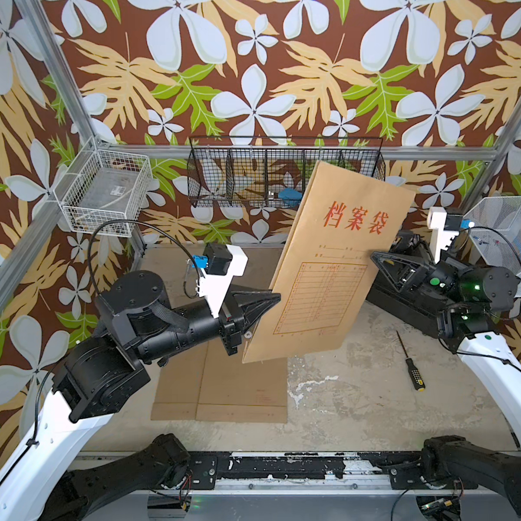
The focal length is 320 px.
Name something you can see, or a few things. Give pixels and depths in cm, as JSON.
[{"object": "black yellow toolbox", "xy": [415, 306], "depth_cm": 92.1}, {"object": "black yellow screwdriver", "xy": [416, 377], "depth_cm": 88.0}]
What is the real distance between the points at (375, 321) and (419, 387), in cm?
23.2
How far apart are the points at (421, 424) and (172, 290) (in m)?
0.854
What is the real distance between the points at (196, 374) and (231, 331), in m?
0.570
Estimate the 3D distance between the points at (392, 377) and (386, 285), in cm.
49.8
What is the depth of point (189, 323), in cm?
41.0
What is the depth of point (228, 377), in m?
0.899
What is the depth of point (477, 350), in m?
0.514
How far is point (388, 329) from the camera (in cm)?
100.6
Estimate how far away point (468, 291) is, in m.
0.513
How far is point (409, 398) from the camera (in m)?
0.873
